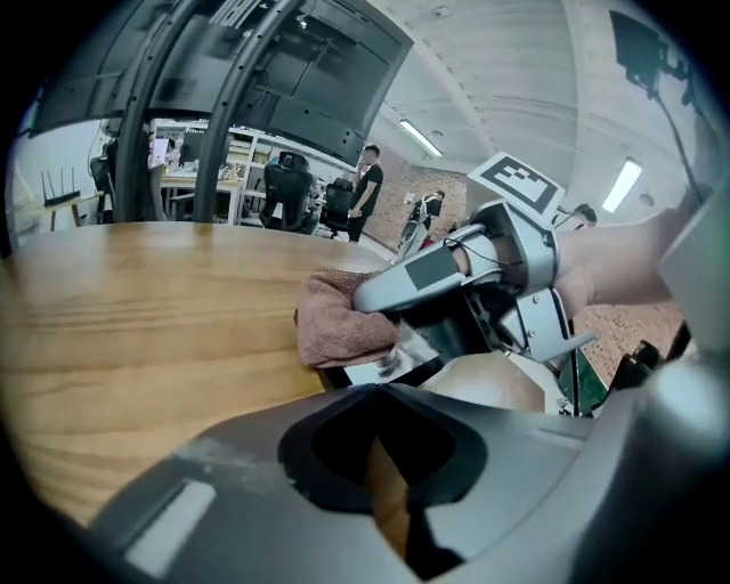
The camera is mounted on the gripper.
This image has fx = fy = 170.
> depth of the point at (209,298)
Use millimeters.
139
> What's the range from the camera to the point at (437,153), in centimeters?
283.3
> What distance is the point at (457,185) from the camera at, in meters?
3.164
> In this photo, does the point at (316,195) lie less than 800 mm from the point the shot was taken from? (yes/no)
No.
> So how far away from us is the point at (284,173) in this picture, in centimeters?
139.7
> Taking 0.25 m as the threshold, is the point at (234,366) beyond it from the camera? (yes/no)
No.
